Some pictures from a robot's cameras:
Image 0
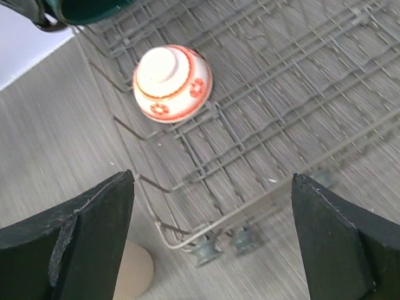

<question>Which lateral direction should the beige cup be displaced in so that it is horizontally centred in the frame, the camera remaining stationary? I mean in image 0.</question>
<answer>right</answer>
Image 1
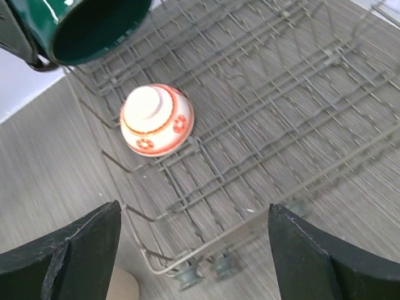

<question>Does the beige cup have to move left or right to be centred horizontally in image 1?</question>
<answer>right</answer>
